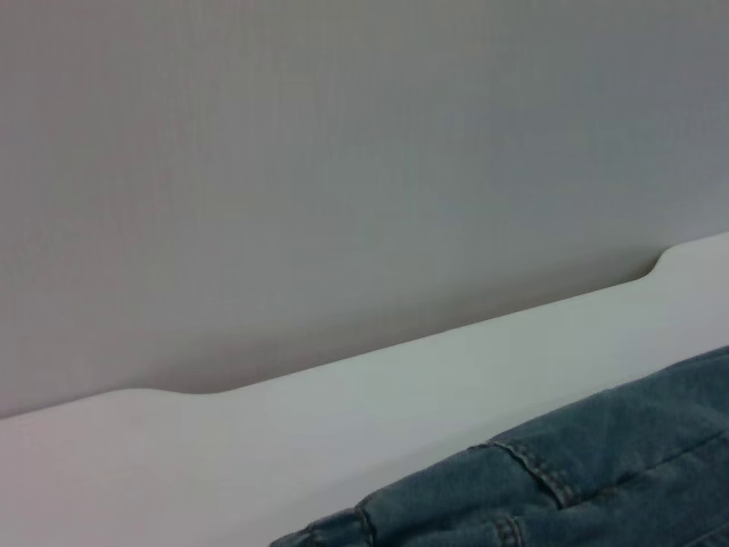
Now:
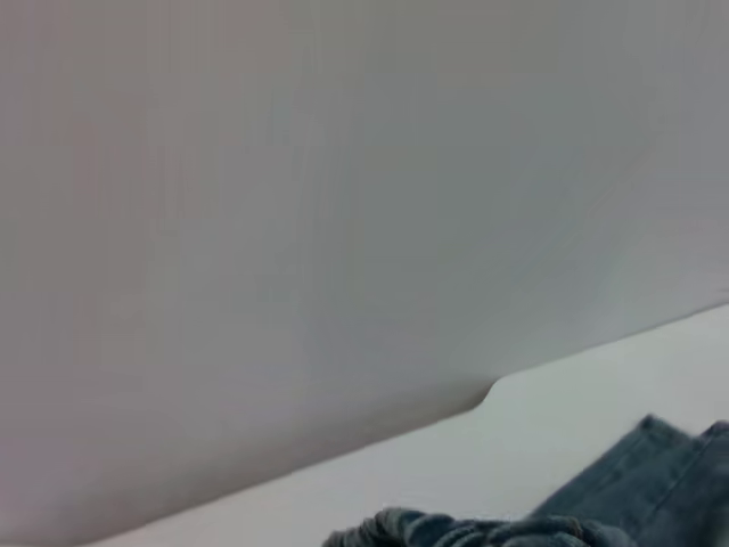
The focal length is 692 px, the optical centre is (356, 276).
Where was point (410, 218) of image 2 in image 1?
[586, 32]
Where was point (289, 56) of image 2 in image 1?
out of view
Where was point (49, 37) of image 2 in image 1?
out of view
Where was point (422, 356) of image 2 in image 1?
[581, 212]
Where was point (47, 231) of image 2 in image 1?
[179, 25]
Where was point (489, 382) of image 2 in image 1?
[656, 251]
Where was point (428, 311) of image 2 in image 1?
[595, 157]
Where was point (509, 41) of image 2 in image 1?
out of view
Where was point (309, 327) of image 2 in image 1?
[459, 168]
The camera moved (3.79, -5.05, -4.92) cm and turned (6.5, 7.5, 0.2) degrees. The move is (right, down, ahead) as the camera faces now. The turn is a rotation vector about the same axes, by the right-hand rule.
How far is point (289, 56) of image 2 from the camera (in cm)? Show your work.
In image 1: out of view, so can't triangulate
Depth ≈ 36.1 cm
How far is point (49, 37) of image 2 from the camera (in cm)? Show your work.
In image 1: out of view, so can't triangulate
Depth ≈ 30.2 cm
